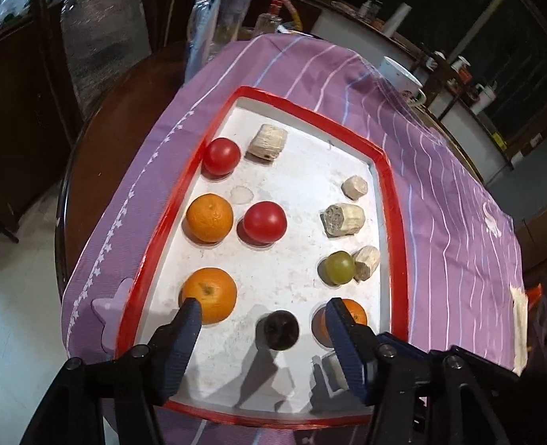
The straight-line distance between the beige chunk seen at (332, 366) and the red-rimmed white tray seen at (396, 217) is 16 centimeters.
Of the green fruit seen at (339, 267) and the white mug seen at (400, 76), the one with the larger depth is the white mug.
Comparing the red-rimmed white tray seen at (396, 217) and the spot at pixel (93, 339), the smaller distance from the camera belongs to the spot at pixel (93, 339).
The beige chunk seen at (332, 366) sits 16 centimeters from the camera.
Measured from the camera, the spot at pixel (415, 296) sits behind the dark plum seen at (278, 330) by 8 centimeters.
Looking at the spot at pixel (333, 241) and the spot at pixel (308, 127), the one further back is the spot at pixel (308, 127).
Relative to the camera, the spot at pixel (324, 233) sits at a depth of 22 centimeters.
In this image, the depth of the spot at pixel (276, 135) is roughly 22 centimeters.
